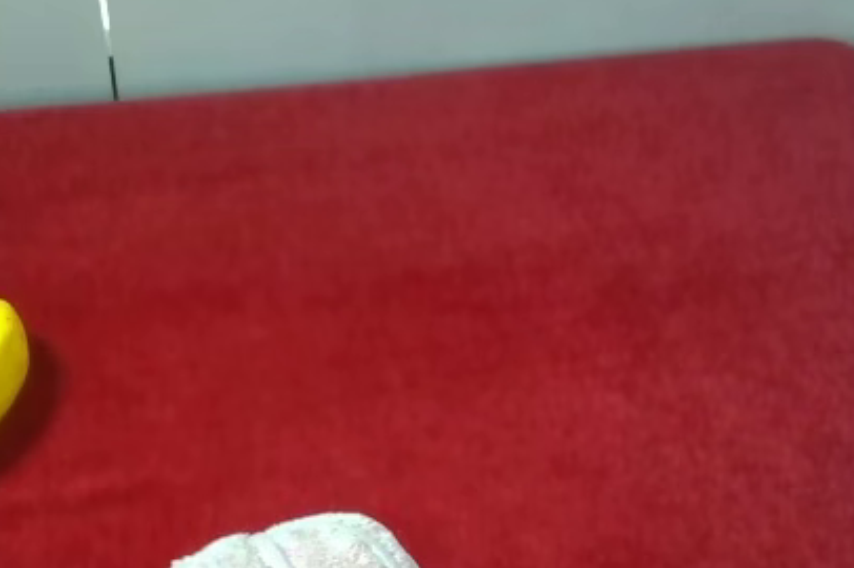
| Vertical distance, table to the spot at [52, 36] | 2.9 centimetres. |
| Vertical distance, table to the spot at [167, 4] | 4.1 centimetres. |
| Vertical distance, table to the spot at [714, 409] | 0.0 centimetres. |
